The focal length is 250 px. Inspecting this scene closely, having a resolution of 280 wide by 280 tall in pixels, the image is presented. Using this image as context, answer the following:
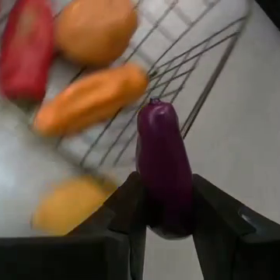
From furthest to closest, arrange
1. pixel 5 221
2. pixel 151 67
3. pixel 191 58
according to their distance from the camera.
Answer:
pixel 191 58 > pixel 151 67 > pixel 5 221

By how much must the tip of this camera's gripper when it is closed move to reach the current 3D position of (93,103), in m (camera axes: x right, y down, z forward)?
(-0.052, -0.052, 0.113)

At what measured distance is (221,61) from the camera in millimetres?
374

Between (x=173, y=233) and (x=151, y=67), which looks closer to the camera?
(x=173, y=233)

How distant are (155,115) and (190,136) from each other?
9.60 inches

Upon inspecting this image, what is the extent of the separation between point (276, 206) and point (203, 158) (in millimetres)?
148

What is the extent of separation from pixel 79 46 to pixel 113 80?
0.135ft

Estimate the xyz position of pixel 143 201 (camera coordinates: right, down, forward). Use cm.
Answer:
(0.1, 2.1, 8.4)

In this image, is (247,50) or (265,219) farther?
(247,50)

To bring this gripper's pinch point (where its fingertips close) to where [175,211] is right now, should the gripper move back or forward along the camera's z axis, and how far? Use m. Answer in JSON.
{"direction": "back", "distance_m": 0.020}

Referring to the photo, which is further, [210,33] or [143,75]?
[210,33]

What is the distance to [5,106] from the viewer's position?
22.5 cm

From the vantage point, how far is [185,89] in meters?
0.33

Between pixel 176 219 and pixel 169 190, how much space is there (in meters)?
0.01

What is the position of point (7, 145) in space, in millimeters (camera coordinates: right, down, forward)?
(-115, 5, 220)

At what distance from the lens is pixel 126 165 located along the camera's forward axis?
267 millimetres

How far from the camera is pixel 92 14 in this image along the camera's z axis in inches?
8.77

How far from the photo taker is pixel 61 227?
19.0cm

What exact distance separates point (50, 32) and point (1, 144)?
0.11 m

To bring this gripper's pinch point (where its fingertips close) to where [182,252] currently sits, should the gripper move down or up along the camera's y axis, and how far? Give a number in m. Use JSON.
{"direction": "down", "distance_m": 0.104}

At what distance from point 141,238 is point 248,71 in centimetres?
39.0

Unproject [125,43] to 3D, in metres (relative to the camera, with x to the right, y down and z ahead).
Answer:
(-0.014, -0.093, 0.243)

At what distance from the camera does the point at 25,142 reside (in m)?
0.23

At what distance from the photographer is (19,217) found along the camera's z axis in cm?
21.2

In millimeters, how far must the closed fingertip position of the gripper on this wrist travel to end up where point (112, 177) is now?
155

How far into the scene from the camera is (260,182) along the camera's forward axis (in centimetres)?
35.8

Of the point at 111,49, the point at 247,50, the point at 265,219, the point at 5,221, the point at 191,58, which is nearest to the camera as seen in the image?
the point at 265,219
